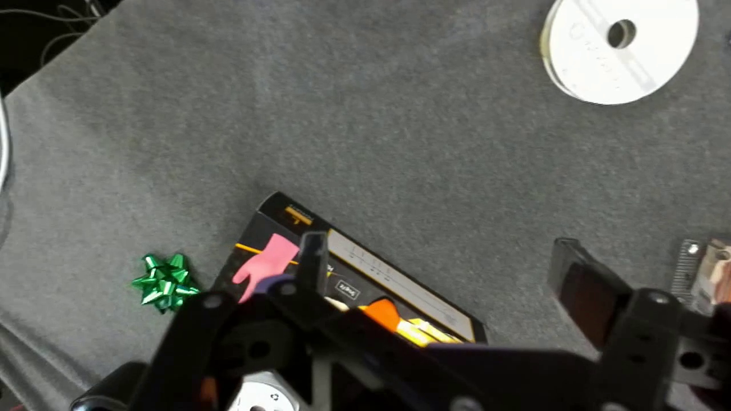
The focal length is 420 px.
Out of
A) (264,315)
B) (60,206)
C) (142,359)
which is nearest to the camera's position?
(264,315)

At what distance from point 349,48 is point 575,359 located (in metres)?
0.312

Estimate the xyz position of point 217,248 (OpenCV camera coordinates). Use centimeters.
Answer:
(-15.0, 4.1, 42.6)

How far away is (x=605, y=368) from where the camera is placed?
8.0 cm

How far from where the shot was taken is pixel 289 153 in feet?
1.264

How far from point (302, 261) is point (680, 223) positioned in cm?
37.4

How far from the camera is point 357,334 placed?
9.0 centimetres

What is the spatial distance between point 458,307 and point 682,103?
0.834ft

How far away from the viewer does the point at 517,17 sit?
1.076 feet

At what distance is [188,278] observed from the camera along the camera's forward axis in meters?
0.431

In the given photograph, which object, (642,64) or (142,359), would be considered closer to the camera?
(642,64)

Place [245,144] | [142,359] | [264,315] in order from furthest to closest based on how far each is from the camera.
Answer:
[142,359]
[245,144]
[264,315]

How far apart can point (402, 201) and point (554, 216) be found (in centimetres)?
13.6

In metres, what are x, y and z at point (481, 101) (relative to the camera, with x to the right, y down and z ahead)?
(0.097, -0.089, 0.351)

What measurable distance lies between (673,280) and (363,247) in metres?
0.283

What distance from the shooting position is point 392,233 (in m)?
0.398

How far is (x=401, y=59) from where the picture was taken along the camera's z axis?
1.141ft

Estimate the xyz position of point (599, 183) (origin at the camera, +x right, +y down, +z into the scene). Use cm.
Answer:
(20.1, -2.1, 36.1)

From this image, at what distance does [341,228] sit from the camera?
403 millimetres

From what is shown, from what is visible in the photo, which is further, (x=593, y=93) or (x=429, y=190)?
(x=429, y=190)

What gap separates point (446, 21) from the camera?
0.335 metres

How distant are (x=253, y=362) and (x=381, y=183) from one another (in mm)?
282

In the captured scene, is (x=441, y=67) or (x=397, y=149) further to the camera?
(x=397, y=149)
